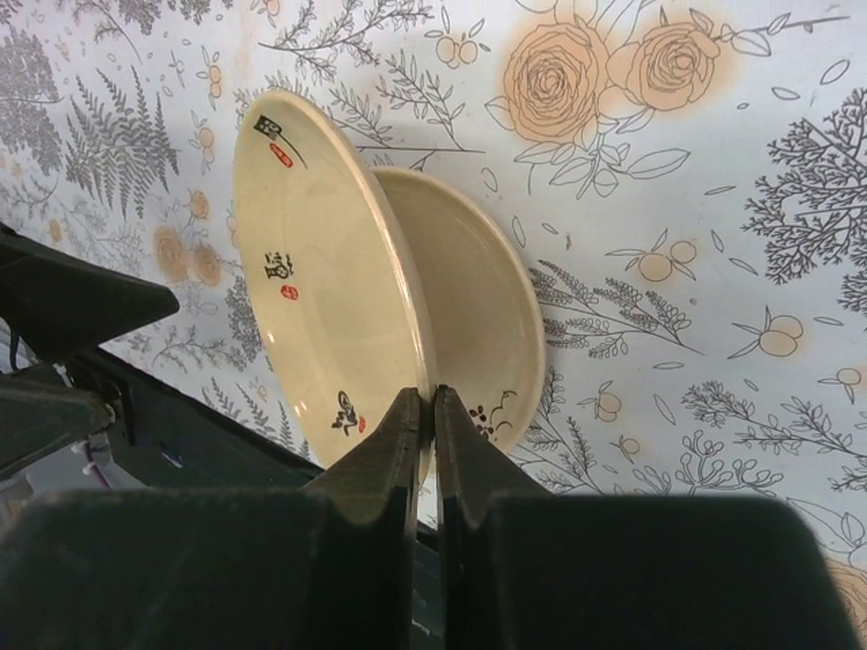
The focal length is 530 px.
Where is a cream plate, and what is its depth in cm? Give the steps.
Location: (482, 308)
Opposite edges: (437, 181), (519, 439)
Apparent size = √((519 − 437)² + (439 − 181)²) = 271 px
Actual size ≈ 11.8 cm
Depth = focal length × actual size ÷ apparent size = 530 × 11.8 ÷ 271 = 23.1 cm
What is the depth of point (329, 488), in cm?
7.9
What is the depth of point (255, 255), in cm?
24.4
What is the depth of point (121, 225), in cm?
39.5
